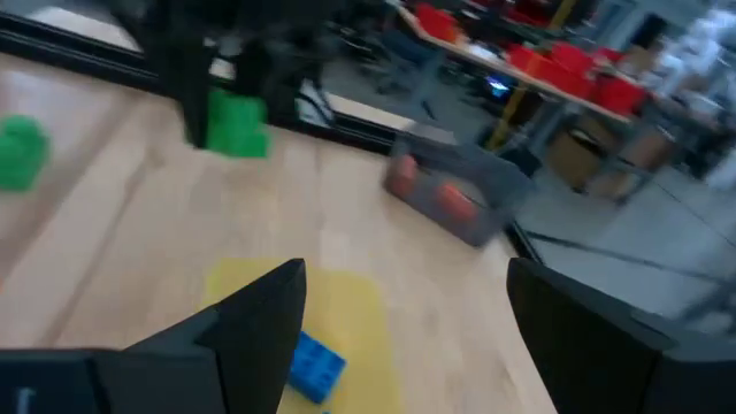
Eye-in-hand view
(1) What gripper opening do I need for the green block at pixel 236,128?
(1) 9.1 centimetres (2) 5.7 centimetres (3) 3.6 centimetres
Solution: (3) 3.6 centimetres
